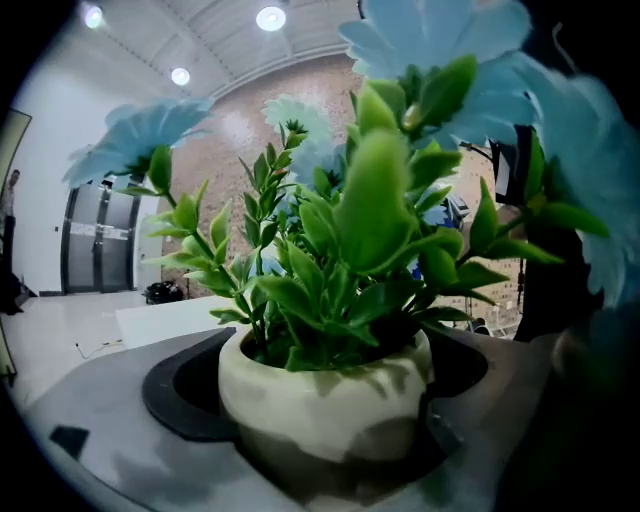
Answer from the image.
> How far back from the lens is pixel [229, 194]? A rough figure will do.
7 feet.
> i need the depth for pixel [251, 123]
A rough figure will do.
7 feet.
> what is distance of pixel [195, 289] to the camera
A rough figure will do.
7 feet.
